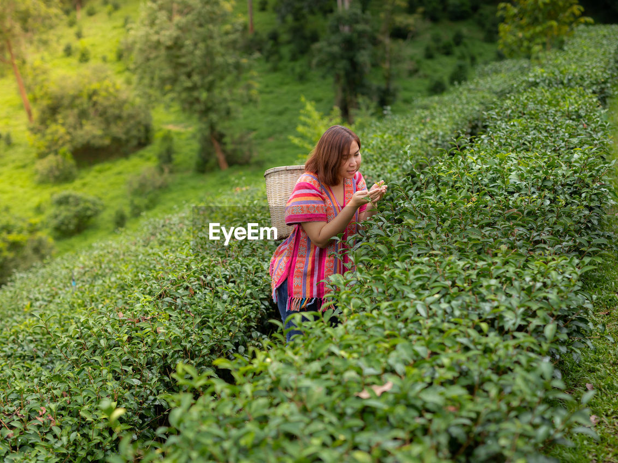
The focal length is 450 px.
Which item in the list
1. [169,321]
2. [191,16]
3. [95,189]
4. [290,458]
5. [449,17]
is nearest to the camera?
[290,458]

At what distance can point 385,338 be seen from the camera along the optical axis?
5.83 feet

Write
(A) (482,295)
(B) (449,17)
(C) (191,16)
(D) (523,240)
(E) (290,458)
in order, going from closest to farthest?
(E) (290,458)
(A) (482,295)
(D) (523,240)
(C) (191,16)
(B) (449,17)

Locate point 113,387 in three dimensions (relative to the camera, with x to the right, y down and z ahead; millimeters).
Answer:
(-1130, 903, 2571)

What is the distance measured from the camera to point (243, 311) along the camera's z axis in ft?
10.8

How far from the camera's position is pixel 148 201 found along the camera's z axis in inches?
748

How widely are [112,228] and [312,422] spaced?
1882 cm

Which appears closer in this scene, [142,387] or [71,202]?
[142,387]

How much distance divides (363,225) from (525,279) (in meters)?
1.01

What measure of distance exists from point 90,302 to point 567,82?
7.07m

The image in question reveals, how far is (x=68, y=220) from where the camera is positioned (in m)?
18.5

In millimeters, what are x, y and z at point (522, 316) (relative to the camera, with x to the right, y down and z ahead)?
(898, 360, 1922)

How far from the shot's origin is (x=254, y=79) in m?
22.7

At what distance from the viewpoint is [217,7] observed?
1864 cm

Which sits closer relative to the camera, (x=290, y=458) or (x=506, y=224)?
(x=290, y=458)

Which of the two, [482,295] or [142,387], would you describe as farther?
[142,387]

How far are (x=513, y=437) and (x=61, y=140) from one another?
85.0 feet

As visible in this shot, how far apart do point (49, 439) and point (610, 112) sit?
8.25m

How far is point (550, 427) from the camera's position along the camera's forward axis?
1578 mm

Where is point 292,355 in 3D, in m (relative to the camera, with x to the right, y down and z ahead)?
(-0.06, 0.46, 1.65)

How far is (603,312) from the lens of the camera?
10.5 feet

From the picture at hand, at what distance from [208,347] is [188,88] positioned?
1743 cm

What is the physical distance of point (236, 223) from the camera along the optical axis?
4.69 meters
